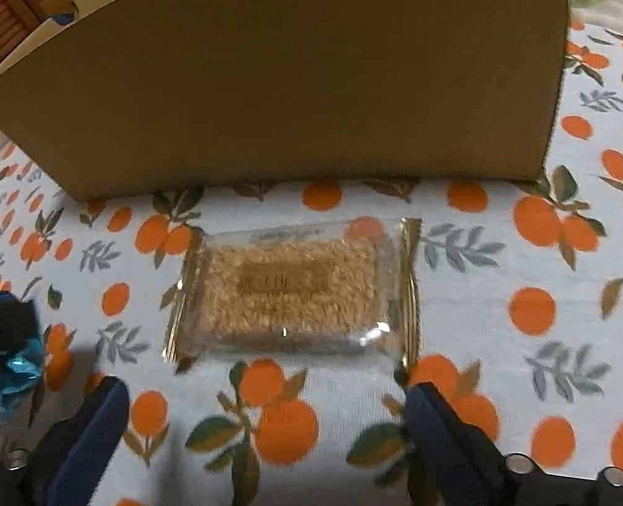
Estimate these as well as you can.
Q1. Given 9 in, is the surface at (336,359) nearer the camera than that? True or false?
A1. true

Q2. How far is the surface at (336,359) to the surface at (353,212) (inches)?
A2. 2.8 in

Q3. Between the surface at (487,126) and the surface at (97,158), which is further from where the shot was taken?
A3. the surface at (97,158)

